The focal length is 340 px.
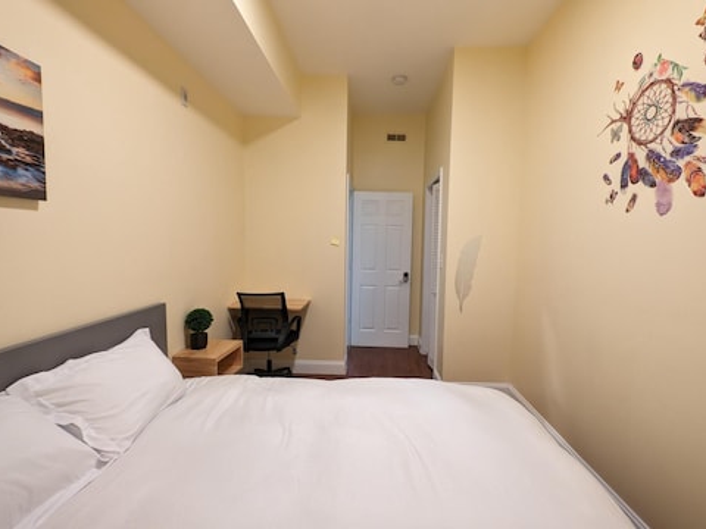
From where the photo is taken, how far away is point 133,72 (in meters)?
1.90

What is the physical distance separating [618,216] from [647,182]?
0.24m

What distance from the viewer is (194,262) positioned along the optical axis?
2.61 m

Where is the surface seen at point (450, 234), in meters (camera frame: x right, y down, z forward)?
(0.88, -0.27, 3.05)

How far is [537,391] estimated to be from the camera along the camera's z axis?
8.65 ft

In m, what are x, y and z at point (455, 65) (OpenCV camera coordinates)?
(0.90, -1.74, 2.98)

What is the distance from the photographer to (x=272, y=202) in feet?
11.7

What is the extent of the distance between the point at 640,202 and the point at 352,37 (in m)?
2.44

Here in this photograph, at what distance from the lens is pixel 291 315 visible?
3.55 m

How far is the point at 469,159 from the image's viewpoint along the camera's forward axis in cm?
300

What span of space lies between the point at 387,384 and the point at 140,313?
141 centimetres

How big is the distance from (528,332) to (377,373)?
166 centimetres

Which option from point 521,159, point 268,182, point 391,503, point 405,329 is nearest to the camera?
point 391,503

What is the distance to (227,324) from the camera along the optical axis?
321 centimetres

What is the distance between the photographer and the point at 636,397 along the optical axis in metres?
1.66

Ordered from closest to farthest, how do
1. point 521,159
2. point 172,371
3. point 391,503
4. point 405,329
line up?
point 391,503, point 172,371, point 521,159, point 405,329

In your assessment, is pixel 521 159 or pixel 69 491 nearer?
pixel 69 491

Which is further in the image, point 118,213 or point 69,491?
point 118,213

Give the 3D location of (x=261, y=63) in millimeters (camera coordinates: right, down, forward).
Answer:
(-648, -1421, 2441)

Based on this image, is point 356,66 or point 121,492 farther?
point 356,66

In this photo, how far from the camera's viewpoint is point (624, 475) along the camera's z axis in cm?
173

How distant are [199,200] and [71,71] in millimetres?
1187

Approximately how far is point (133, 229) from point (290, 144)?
2004 millimetres
